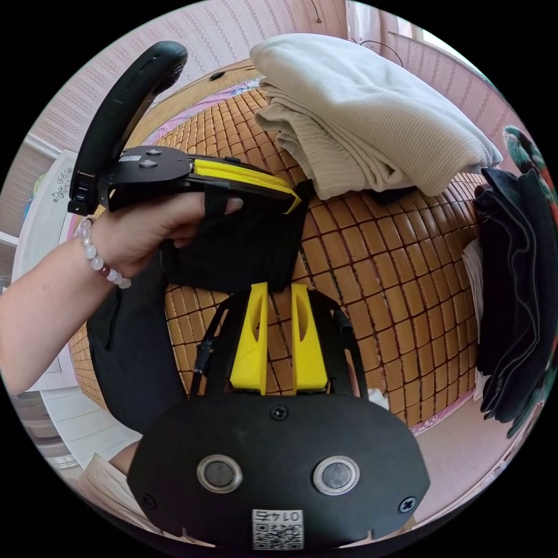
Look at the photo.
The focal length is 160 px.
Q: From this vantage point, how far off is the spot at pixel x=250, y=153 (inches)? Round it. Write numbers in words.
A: ten inches
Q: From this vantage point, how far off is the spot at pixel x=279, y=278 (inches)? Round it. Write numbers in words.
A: eight inches
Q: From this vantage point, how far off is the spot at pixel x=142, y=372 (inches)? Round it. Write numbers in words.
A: nine inches
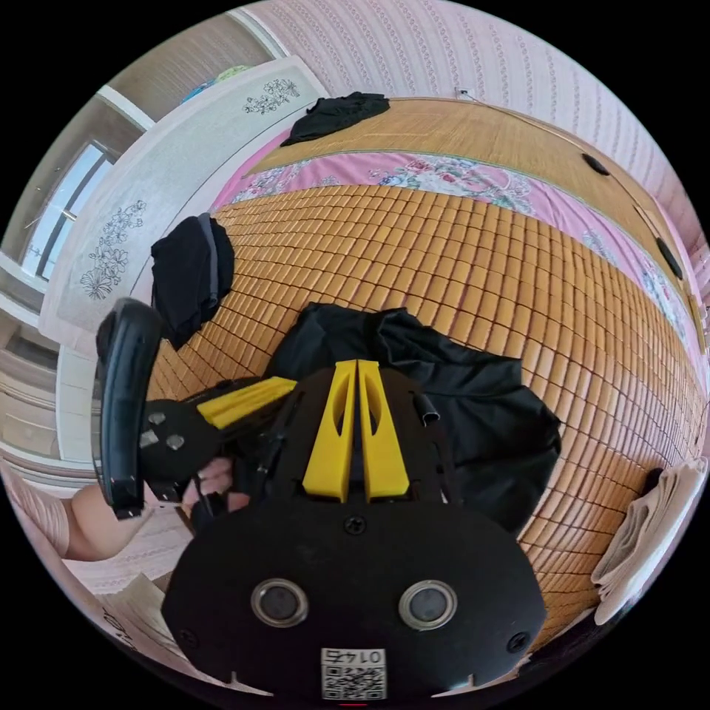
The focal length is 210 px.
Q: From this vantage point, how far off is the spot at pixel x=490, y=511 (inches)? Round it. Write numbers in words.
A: eight inches
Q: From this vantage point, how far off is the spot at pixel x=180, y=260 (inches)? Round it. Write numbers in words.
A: seventeen inches
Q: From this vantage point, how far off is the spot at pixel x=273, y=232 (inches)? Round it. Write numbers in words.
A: eighteen inches
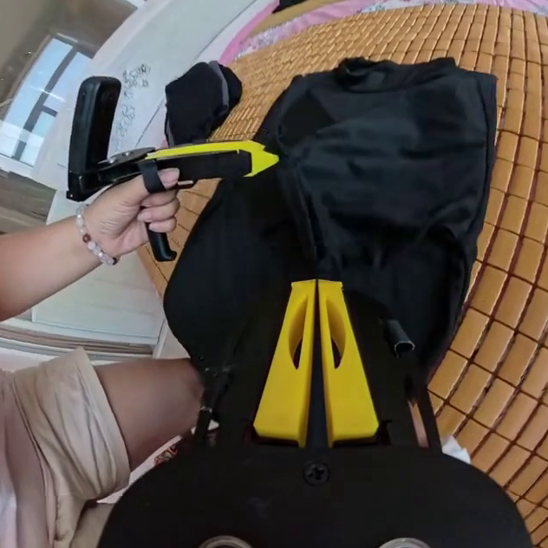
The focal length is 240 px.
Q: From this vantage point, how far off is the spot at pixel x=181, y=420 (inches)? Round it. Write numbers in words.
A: nineteen inches
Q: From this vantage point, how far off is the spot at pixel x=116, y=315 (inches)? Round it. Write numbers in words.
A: sixty-three inches
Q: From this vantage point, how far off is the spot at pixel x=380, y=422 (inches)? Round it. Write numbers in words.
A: two inches
